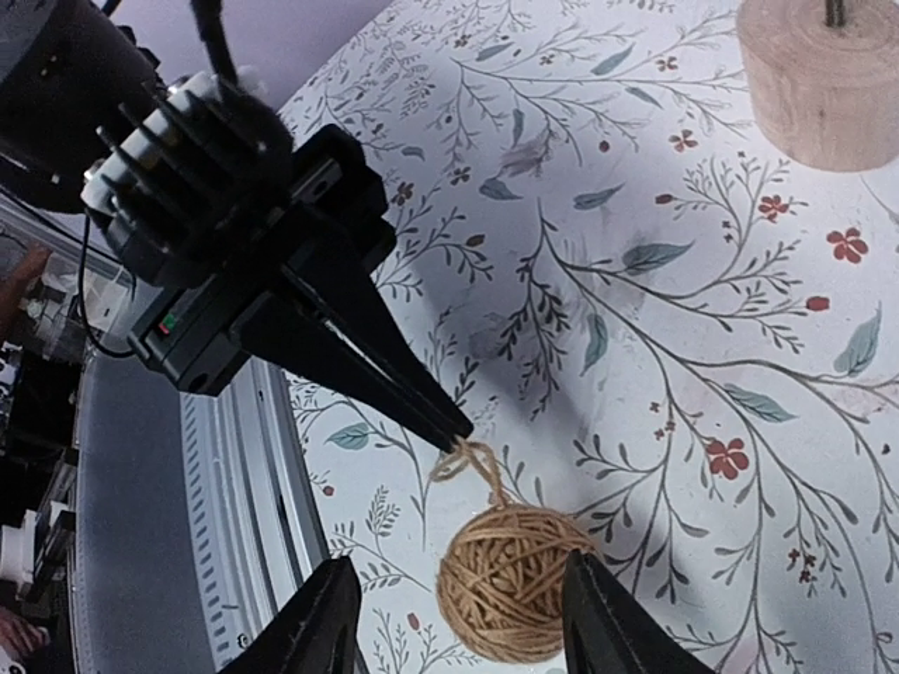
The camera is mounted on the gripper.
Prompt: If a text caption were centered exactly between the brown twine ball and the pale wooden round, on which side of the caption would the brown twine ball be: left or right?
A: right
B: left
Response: B

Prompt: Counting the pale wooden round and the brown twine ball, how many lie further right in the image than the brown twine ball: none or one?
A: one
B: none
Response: A

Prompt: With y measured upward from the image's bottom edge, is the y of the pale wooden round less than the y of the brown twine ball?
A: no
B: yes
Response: A

